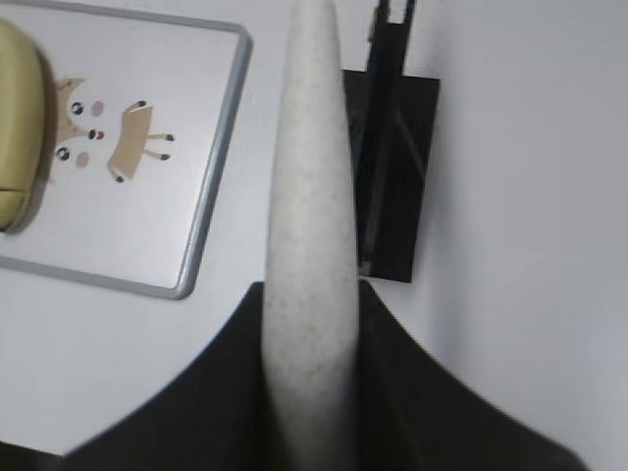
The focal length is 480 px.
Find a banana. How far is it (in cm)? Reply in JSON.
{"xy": [23, 113], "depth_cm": 37.0}
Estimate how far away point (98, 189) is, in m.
0.38
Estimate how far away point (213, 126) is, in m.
0.38
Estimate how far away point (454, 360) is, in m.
0.34
